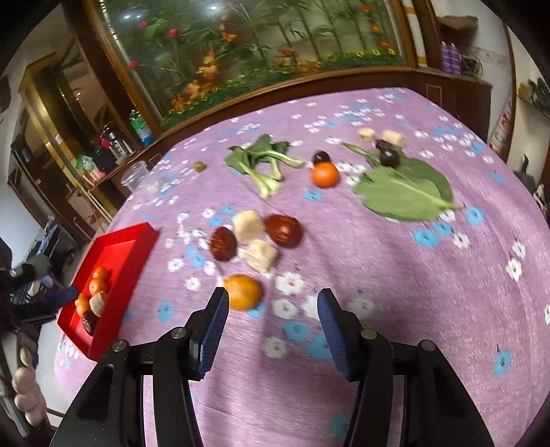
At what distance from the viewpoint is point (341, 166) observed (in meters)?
0.275

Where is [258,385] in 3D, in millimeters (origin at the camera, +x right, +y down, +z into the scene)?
(-11, 116, 136)

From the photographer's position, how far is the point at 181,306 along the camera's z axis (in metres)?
0.212

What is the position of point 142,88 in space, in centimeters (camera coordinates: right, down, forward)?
(-93.8, -107.7, 101.9)

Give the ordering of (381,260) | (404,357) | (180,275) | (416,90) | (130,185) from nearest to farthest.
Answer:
(404,357) → (381,260) → (180,275) → (130,185) → (416,90)

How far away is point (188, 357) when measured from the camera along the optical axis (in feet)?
0.211

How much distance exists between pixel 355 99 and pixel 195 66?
1123 millimetres

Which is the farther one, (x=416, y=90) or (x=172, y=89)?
(x=172, y=89)

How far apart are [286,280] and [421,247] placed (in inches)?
5.27

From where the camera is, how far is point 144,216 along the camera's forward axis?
1.329 feet

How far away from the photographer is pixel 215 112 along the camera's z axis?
114.9 centimetres

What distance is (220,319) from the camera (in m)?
0.096

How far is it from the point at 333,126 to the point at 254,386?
0.434 meters

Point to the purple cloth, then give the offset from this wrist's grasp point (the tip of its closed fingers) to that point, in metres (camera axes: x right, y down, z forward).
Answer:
[395, 275], offset (0.104, -0.004, 0.027)

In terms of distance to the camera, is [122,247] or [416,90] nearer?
[122,247]

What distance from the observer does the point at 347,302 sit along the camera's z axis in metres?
0.159

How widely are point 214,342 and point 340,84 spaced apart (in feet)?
4.389

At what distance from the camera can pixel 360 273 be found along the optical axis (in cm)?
17.0
